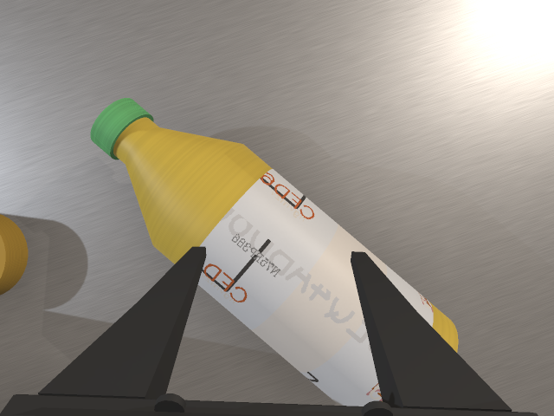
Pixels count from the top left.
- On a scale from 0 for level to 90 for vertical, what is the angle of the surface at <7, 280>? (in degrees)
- 90°
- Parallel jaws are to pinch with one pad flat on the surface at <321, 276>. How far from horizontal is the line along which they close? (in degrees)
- 74°
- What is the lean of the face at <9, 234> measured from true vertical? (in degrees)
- 0°
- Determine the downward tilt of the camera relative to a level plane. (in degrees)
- 88°
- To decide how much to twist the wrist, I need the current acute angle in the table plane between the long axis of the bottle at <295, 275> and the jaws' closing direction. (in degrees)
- 39°
